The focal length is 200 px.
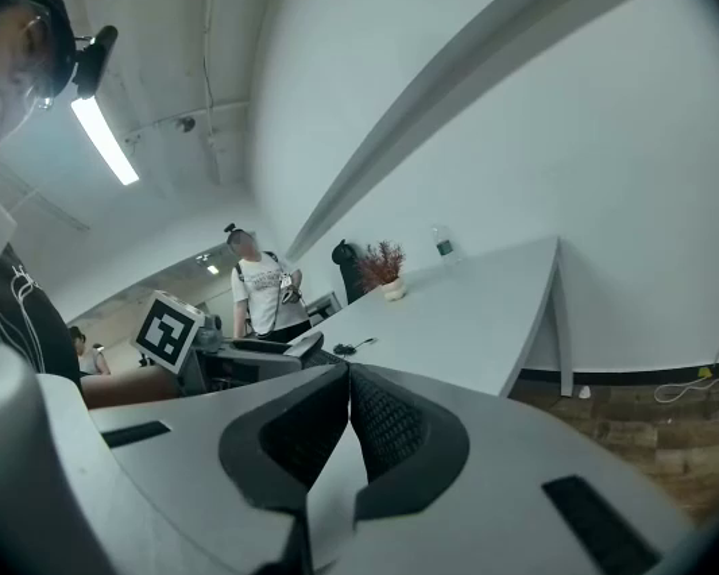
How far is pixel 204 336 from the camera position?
195 mm

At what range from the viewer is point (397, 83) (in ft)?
1.807

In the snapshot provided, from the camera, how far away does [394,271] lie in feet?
2.785

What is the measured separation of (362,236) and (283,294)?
0.716m

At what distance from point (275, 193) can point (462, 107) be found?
6.680 feet

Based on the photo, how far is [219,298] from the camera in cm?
405.1

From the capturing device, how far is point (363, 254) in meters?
1.576

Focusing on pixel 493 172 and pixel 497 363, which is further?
pixel 493 172

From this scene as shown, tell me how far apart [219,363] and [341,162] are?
1.140m

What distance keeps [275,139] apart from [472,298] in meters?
1.958

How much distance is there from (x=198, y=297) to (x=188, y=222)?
2039 millimetres

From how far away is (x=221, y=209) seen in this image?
2.761 metres

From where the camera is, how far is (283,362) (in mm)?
220

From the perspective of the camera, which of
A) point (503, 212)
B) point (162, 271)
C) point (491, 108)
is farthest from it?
point (162, 271)

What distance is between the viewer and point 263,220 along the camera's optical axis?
10.037 feet

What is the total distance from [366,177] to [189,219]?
9.951 feet

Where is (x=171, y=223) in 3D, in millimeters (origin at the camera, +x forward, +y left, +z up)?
(2364, 2883, 922)

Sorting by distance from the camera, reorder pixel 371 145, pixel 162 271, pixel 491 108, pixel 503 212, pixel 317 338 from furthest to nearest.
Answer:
1. pixel 162 271
2. pixel 371 145
3. pixel 503 212
4. pixel 491 108
5. pixel 317 338

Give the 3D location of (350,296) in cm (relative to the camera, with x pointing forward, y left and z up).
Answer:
(179.8, 8.3, -7.8)

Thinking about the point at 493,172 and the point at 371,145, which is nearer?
the point at 493,172

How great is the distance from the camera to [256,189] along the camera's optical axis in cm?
258.2

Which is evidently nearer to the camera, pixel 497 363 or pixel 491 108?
pixel 497 363

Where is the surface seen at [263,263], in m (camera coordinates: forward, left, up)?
(1.471, 0.734, 0.173)
